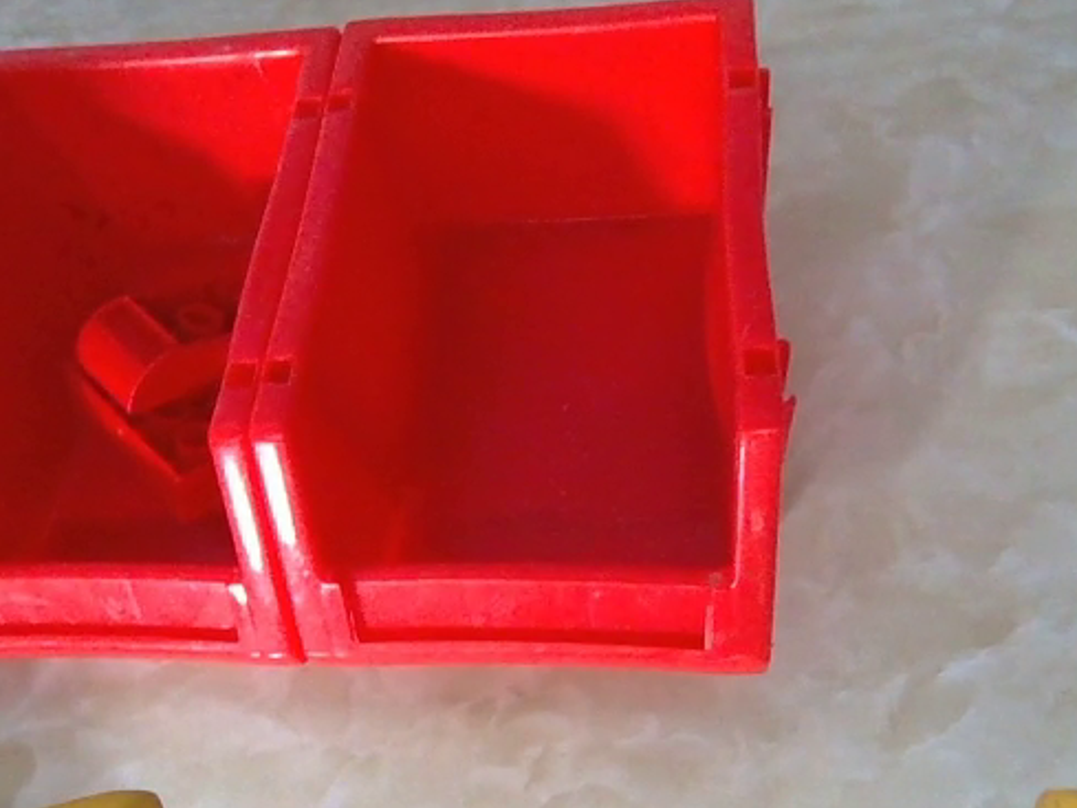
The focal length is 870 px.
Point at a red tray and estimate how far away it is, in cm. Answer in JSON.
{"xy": [485, 428], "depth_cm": 28.0}
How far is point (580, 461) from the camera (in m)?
0.272
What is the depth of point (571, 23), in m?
0.244
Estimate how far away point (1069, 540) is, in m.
0.248
